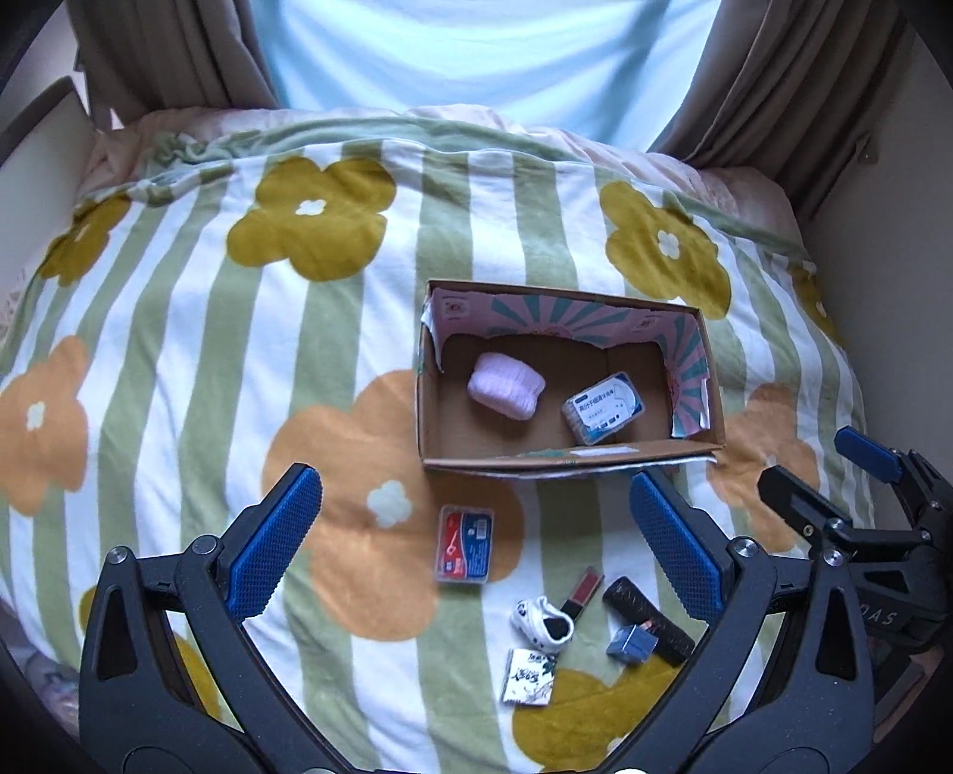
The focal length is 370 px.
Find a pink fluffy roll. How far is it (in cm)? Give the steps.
Pixel: (504, 383)
Endpoints: (473, 372), (537, 398)
Apparent span = √((537 - 473)² + (398 - 372)²) = 69 px
Physical span ≈ 7.5 cm
Distance from the camera = focal length · physical span / apparent span = 370 · 7.5 / 69 = 40.2 cm
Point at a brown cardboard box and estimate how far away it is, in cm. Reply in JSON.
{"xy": [573, 337], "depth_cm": 43.5}
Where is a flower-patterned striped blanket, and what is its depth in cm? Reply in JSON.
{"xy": [220, 323], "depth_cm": 37.3}
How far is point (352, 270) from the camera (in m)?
0.431
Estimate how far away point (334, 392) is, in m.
0.387
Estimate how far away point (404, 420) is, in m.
0.395
